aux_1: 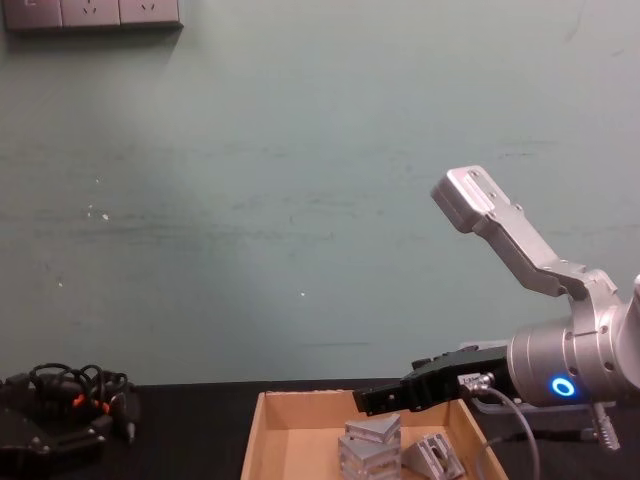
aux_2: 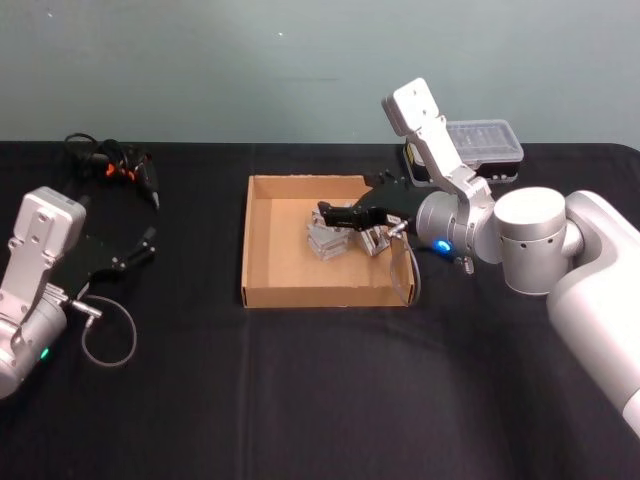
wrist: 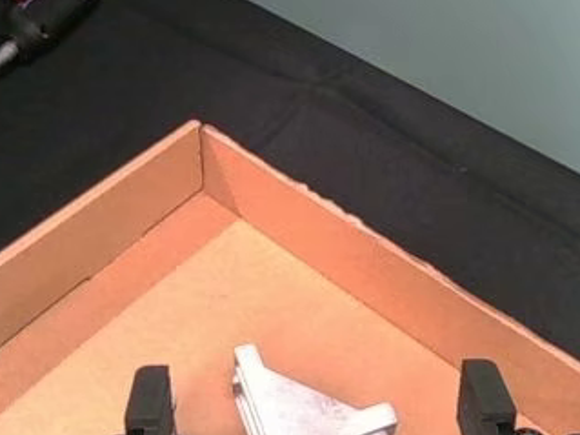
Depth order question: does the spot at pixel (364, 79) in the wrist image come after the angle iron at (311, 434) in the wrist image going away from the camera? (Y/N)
Y
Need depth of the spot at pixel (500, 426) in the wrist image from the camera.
15.0 cm
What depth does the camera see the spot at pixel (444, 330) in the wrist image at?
26.8 cm
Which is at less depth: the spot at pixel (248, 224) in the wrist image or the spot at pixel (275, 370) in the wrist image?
The spot at pixel (275, 370) in the wrist image
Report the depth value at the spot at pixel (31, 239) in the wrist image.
25.2 cm
